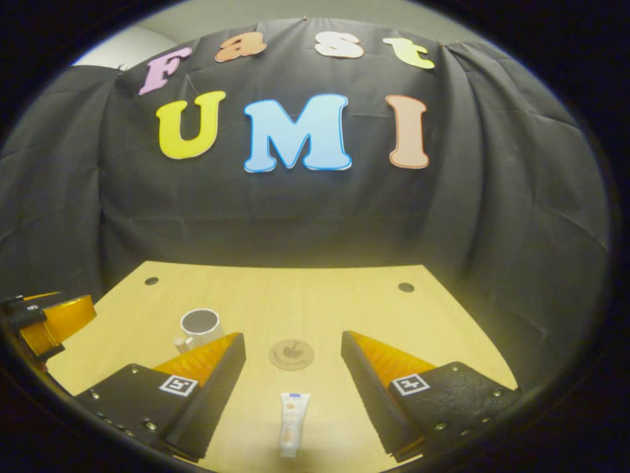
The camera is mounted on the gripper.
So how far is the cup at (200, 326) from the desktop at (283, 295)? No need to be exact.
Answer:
271 millimeters.
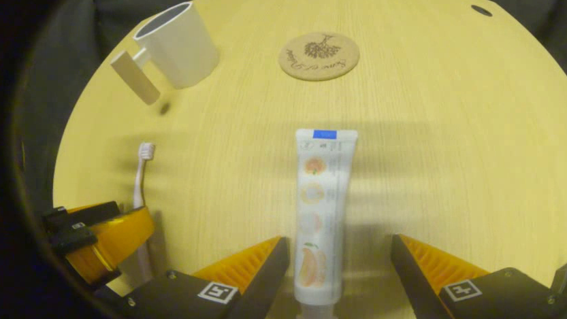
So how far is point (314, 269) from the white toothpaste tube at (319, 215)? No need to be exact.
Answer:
45 millimeters.
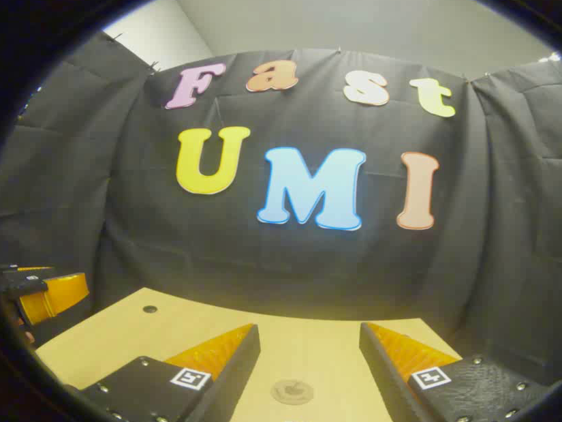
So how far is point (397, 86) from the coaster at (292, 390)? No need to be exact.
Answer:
1239 millimeters.
